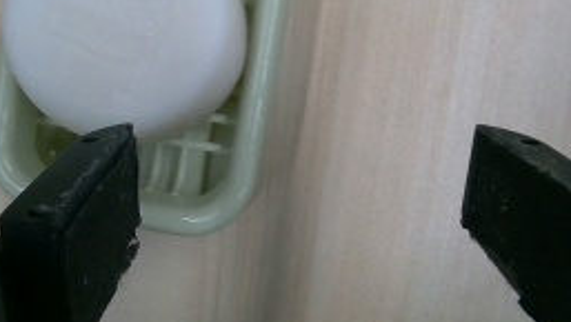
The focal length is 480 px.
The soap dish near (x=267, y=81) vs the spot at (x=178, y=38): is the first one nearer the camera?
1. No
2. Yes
1.
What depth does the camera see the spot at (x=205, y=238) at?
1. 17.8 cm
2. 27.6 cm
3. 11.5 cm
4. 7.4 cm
1.
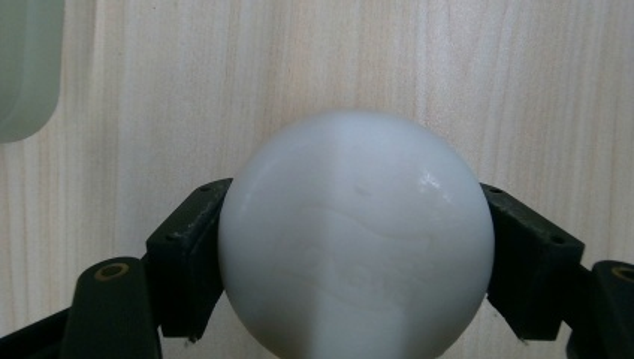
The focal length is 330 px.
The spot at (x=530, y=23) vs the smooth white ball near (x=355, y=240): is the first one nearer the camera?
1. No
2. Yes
1.
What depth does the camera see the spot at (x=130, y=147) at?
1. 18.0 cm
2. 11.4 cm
2.
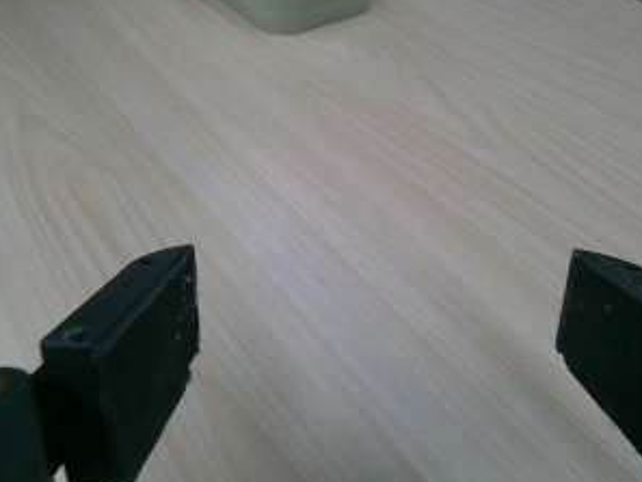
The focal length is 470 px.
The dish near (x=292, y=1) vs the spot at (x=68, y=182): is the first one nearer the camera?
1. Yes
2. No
2.
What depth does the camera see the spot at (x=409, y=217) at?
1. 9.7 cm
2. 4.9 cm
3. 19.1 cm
3.
